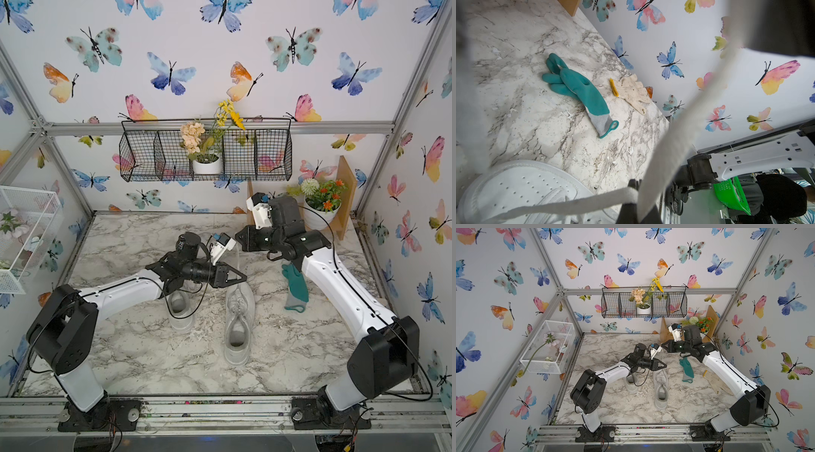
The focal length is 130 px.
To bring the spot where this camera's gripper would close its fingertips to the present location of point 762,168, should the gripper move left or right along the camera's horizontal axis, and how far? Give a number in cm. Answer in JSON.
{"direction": "right", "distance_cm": 28.1}

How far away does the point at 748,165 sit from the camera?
0.972ft

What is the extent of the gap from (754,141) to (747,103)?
191 millimetres

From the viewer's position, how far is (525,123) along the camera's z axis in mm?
212

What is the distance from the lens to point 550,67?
0.901 feet

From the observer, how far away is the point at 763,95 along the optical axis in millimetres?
506

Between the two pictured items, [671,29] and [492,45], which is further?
[671,29]

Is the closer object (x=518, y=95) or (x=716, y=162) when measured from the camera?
(x=518, y=95)

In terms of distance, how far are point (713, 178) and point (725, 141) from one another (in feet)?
1.436

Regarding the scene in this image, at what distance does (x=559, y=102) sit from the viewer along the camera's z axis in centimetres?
26.8

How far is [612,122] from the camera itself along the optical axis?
0.325m

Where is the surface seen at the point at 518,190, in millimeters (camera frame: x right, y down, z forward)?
(-132, 79, 139)

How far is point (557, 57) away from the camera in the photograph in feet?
0.882

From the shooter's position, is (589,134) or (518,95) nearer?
(518,95)

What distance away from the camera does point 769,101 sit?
0.511 m

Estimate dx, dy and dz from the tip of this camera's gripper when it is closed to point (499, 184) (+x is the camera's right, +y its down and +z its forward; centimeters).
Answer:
(-14.7, 2.0, 3.8)

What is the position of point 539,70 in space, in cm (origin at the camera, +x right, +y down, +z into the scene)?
(-20.5, -8.6, 26.4)

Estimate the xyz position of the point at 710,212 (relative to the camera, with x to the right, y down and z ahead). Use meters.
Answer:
(0.333, 0.417, 0.570)

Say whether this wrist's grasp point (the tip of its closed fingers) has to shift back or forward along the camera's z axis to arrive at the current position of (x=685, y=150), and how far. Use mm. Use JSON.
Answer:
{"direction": "back", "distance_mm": 28}

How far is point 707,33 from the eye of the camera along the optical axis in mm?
455

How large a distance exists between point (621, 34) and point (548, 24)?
28.2 cm

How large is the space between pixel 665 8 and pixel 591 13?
303mm

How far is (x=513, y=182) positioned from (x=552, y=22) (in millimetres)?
375

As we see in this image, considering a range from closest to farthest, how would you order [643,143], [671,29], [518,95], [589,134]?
1. [518,95]
2. [589,134]
3. [643,143]
4. [671,29]

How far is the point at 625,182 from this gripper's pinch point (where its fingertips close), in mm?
241

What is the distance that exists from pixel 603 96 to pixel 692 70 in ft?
1.287

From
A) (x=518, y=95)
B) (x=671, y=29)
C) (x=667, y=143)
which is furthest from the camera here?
(x=671, y=29)
